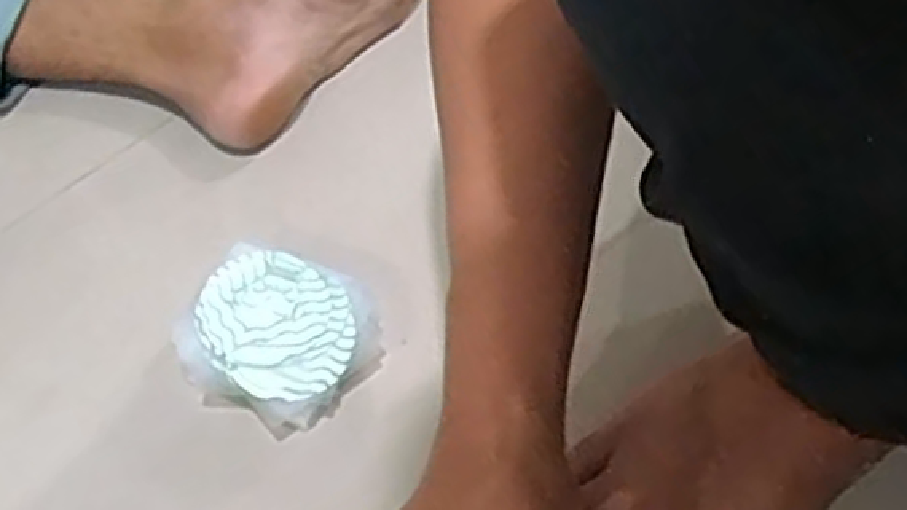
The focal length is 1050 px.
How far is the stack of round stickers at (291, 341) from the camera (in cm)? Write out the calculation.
Opposite edges: (201, 286), (362, 382)
Real span: about 10.2 cm
Span in the image = sqrt((362 - 201)^2 + (382 - 286)^2) = 187 px
Depth = focal length * real span / span in the image = 1050 * 10.2 / 187 = 57.3 cm
